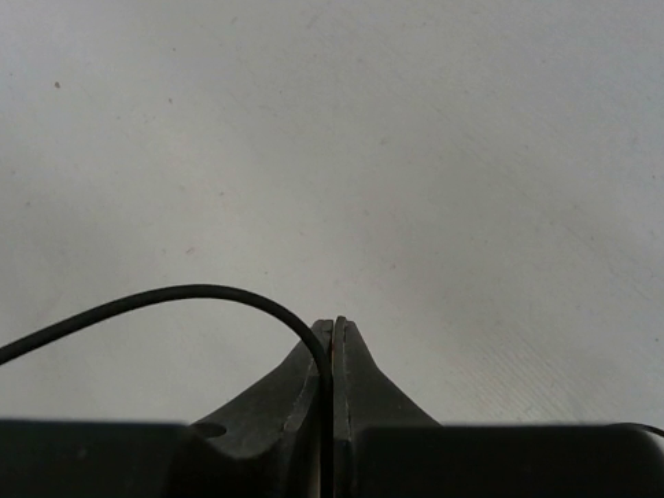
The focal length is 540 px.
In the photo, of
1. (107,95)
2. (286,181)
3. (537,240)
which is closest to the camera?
(537,240)

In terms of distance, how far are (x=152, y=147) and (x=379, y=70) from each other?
0.17m

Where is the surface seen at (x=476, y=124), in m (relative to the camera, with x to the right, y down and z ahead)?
(0.096, -0.083, 0.356)

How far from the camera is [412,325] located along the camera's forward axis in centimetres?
32.0

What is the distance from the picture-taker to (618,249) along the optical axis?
309mm

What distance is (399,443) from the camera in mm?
33

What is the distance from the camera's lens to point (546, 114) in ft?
1.14

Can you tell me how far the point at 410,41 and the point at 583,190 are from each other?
163mm

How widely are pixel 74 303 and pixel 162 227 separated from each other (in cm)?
8.0

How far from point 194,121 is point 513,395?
0.29 meters

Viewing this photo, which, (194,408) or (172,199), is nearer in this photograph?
(194,408)

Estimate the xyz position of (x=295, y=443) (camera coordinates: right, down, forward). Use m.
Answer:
(-0.005, 0.025, 0.068)

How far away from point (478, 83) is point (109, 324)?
29.9cm

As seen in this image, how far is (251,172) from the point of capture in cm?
38.1

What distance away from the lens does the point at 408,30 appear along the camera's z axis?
1.291 feet

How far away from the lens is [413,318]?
0.32 meters

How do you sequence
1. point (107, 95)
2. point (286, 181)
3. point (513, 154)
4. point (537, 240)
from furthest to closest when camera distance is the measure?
point (107, 95) → point (286, 181) → point (513, 154) → point (537, 240)

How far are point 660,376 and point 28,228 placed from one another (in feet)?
1.42

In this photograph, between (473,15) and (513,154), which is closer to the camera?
(513,154)

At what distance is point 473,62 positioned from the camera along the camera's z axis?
0.37 meters

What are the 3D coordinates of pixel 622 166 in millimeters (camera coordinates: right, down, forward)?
(179, -51, 325)

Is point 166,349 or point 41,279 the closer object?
point 166,349

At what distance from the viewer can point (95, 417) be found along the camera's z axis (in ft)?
1.13
